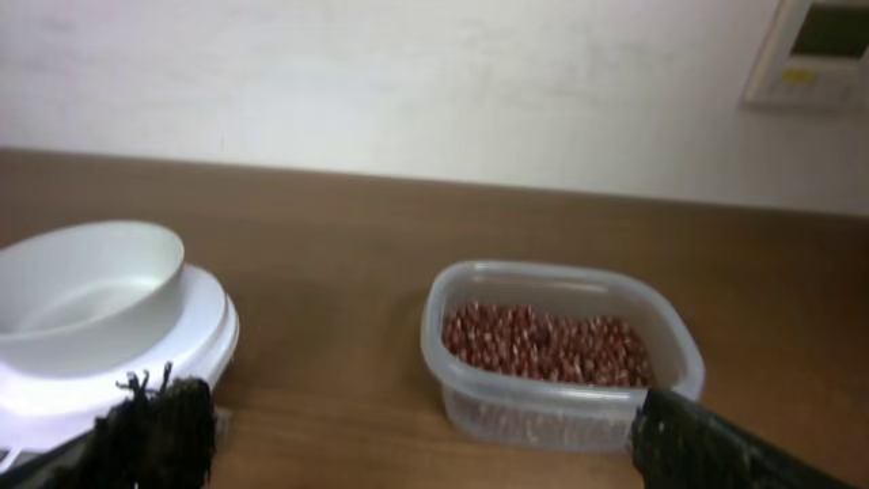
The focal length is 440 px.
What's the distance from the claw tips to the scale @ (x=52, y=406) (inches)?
About 10.6in from the scale @ (x=52, y=406).
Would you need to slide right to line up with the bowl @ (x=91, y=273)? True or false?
False
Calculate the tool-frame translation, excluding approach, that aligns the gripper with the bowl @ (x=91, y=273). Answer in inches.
Go 9.8in left and 3.2in down.
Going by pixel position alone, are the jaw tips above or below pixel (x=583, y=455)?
In the picture, the jaw tips are above pixel (x=583, y=455).
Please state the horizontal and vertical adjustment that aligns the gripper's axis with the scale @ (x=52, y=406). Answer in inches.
Move the gripper 8.4in left and 4.5in down.
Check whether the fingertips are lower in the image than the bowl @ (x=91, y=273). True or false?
True.
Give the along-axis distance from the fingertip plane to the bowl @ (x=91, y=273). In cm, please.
The bowl @ (x=91, y=273) is 20.7cm ahead.
